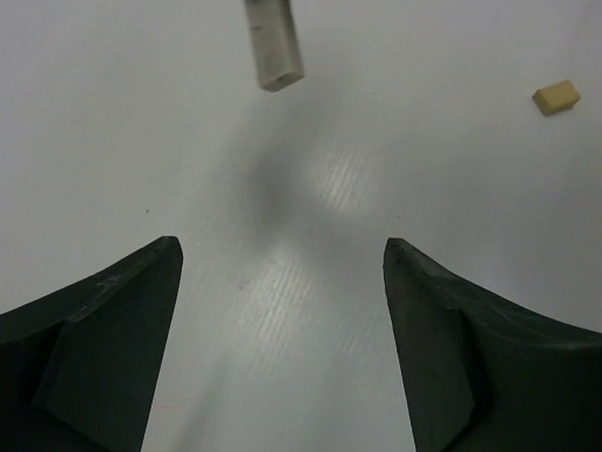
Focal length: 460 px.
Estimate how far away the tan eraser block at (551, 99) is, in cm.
40.4
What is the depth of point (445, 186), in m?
0.372
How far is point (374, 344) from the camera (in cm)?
32.1
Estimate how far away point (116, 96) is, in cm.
38.8
